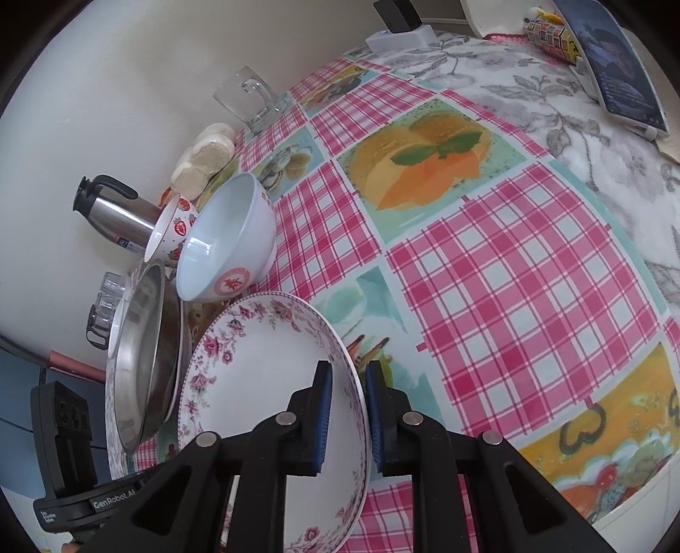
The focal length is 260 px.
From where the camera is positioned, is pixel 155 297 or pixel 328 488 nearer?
pixel 328 488

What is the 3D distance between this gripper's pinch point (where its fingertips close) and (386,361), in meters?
0.02

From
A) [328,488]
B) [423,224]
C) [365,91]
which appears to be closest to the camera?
[328,488]

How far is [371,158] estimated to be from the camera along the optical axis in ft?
0.62

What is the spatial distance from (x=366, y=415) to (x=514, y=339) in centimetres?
7.5

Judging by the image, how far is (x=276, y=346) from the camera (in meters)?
0.17

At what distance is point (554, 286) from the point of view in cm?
9.6

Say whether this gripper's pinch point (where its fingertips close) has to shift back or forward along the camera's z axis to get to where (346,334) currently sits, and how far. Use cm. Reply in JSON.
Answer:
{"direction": "forward", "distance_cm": 2.1}

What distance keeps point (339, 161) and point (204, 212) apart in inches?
5.40

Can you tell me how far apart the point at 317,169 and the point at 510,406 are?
0.777 feet

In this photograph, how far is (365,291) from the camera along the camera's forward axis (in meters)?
0.15

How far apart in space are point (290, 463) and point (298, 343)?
0.322 feet

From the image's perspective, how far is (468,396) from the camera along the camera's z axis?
0.346ft

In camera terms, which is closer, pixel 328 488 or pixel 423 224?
pixel 328 488

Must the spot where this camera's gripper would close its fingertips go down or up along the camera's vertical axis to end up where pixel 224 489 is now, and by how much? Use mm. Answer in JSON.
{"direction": "down", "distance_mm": 21}

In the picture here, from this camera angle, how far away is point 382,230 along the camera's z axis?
16.0 centimetres

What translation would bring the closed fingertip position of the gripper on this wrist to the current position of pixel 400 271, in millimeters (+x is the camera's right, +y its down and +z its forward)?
(30, -53, 16)

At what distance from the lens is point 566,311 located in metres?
0.09

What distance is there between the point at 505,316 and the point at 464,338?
0.02m

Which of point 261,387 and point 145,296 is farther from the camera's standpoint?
point 145,296

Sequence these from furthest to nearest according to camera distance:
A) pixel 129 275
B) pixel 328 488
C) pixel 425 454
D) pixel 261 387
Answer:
pixel 129 275, pixel 261 387, pixel 328 488, pixel 425 454

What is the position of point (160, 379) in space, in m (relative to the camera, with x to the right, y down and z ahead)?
(-0.154, 0.066, 0.170)

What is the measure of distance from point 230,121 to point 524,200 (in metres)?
0.61

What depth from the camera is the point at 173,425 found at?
22.6cm

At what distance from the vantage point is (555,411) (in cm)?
8.0

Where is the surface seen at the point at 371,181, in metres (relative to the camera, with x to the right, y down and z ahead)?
(0.020, -0.089, 0.181)

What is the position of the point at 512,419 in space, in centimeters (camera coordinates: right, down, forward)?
(7.5, 5.3, 9.0)
